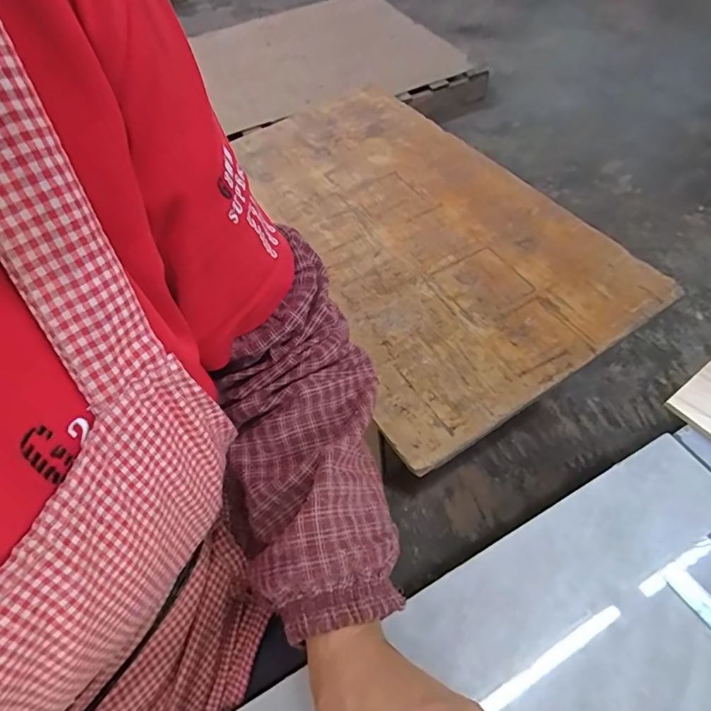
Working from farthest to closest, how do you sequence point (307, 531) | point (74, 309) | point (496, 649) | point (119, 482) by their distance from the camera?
point (496, 649) > point (307, 531) > point (119, 482) > point (74, 309)

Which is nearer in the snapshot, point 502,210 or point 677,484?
point 677,484

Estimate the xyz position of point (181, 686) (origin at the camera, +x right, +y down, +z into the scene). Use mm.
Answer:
(-107, 205, 295)

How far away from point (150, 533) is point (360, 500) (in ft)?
0.362

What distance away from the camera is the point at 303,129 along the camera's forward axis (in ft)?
3.506

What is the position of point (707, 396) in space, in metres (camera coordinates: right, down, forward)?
(0.253, 0.030, 0.343)

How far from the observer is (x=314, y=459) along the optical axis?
0.853 feet

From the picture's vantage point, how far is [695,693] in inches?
9.83

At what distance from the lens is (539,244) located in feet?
2.648

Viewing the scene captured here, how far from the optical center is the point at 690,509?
0.991 feet

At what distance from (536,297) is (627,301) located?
13.6 cm

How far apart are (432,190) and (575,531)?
2.419 feet

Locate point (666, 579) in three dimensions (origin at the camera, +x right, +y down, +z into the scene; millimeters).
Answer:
(182, 131, 280)

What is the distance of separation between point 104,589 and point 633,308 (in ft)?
2.452

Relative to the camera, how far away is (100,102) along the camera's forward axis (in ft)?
0.516

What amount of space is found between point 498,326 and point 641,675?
50.6 centimetres

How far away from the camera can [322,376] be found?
0.974 feet

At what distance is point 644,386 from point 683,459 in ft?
3.057

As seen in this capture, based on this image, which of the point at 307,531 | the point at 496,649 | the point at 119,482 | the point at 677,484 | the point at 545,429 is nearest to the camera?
the point at 119,482

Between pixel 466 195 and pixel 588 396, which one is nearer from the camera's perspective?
pixel 466 195

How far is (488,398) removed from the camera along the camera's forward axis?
63.6 centimetres

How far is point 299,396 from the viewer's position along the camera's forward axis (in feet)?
0.927
